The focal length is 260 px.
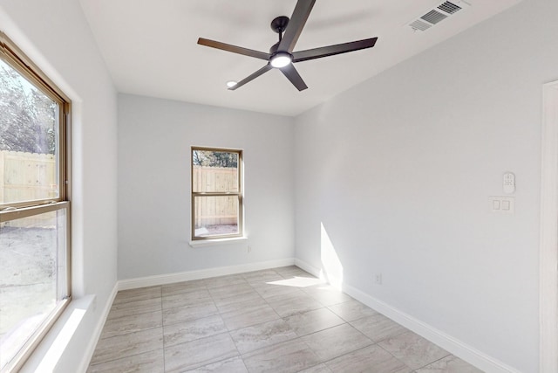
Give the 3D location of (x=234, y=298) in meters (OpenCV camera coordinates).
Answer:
(-0.56, 1.42, 3.29)

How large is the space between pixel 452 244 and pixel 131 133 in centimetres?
399

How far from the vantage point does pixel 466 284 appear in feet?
7.02

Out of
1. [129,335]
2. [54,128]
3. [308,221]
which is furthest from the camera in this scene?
[308,221]

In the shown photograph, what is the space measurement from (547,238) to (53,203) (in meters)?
3.22

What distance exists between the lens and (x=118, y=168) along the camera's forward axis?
3508 millimetres

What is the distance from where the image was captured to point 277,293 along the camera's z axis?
346 centimetres

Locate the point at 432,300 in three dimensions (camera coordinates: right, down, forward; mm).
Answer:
(1423, 1048, 2385)

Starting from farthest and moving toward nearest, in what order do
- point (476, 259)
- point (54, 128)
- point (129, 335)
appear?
point (129, 335)
point (476, 259)
point (54, 128)

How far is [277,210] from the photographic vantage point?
4.55 m

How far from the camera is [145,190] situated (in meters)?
3.65

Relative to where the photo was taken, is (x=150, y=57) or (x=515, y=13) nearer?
(x=515, y=13)

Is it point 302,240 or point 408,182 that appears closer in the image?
point 408,182

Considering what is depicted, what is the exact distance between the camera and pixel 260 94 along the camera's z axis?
3.59m

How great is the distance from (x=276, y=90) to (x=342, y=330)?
291 cm

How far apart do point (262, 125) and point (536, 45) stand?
3.35 m

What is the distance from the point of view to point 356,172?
10.8 feet

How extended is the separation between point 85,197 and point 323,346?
7.67 feet

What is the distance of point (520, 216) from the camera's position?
71.7 inches

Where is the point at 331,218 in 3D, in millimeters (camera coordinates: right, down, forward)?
(764, 467, 3738)

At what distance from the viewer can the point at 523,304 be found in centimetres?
181

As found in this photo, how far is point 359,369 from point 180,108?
3.80m

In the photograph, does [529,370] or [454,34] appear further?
[454,34]
